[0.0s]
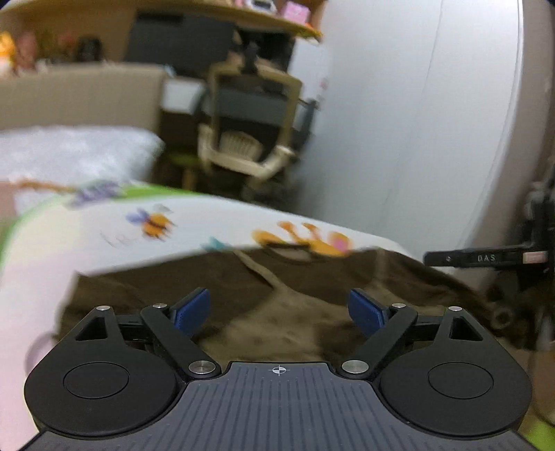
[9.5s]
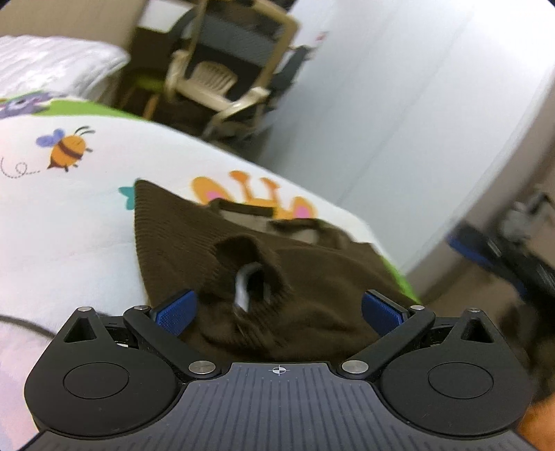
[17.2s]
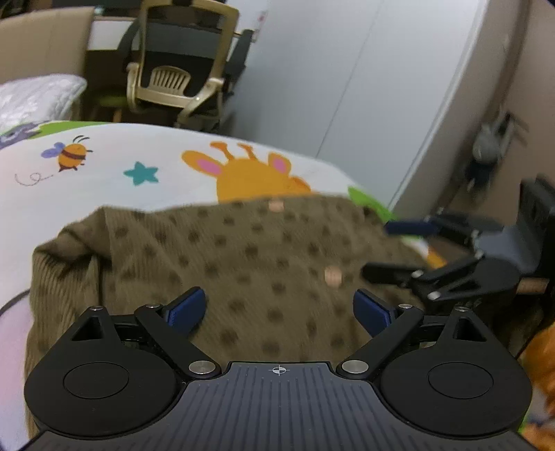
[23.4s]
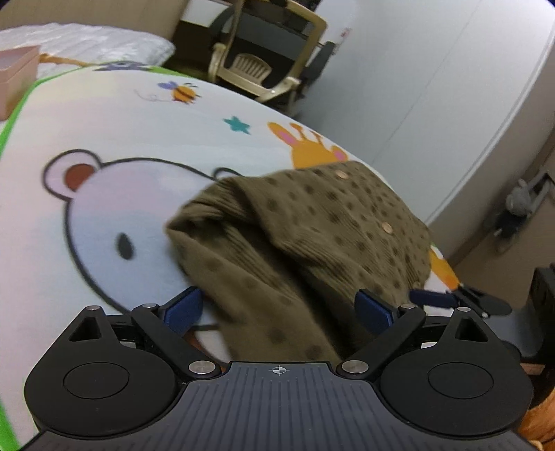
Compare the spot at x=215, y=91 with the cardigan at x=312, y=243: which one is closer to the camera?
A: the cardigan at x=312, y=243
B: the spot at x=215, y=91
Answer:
A
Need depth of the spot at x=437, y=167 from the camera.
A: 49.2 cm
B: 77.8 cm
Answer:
B
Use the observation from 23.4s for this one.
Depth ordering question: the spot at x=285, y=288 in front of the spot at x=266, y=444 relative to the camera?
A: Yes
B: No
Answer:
B
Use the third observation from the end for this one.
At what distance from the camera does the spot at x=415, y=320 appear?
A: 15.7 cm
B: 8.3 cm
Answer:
B
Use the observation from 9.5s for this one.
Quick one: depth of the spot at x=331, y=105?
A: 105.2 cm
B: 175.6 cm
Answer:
A
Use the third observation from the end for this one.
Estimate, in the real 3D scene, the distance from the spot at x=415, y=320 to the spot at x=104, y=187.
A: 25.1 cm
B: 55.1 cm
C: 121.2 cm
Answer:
A
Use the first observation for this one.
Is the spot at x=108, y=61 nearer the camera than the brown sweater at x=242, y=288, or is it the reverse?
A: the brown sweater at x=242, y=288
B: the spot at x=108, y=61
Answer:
A
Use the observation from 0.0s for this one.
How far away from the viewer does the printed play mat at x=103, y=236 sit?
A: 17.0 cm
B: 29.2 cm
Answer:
B
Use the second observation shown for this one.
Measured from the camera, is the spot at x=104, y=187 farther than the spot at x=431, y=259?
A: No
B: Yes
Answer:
A
